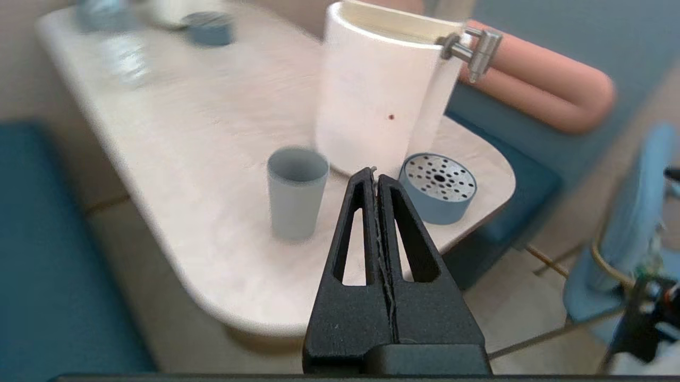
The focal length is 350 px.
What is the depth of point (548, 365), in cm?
120.4
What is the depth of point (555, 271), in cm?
151.0
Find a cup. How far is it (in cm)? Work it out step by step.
Location: (298, 166)
Opposite edges: (281, 238), (302, 147)
Apparent size = √((302 − 281)² + (238 − 147)²) = 93 px
Physical size ≈ 12.7 cm
Depth = focal length × physical size ÷ apparent size = 350 × 12.7 ÷ 93 = 47.8 cm
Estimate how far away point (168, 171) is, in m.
0.553
